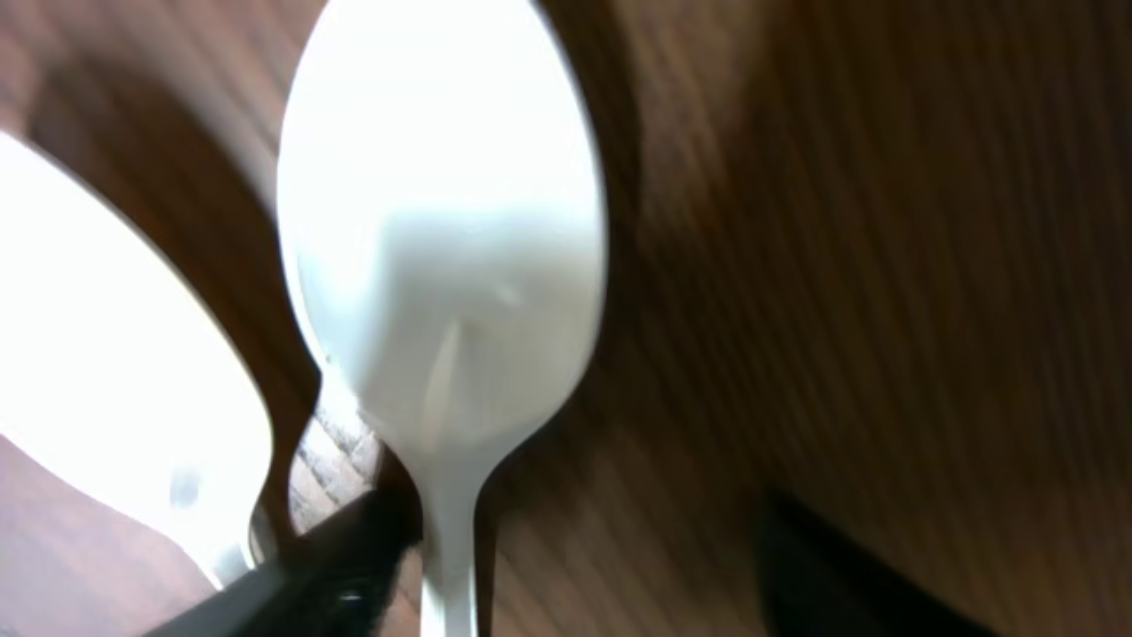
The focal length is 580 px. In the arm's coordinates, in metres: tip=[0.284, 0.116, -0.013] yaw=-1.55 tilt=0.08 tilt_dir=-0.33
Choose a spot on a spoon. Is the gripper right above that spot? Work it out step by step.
Spoon: at (443, 197)
Where the gripper would land: (565, 518)
Gap right in the picture ≈ -0.014 m
Gap up in the picture ≈ 0.055 m
Picture right, in the arm's axes = (cos(yaw), sin(yaw)) = (cos(-1.55), sin(-1.55)) = (0.021, -1.000)
Picture up, in the arm's axes = (-sin(yaw), cos(yaw)) = (1.000, 0.021)
Move = gap right * picture right + gap up * picture up = -0.014 * (0.021, -1.000) + 0.055 * (1.000, 0.021) = (0.055, 0.015) m
Target = tip + move = (0.284, 0.116) + (0.055, 0.015) = (0.339, 0.131) m
Distance to move = sqrt(0.055^2 + 0.015^2) = 0.057 m
Lined up (within 0.02 m)? 0.057 >= 0.02, so no
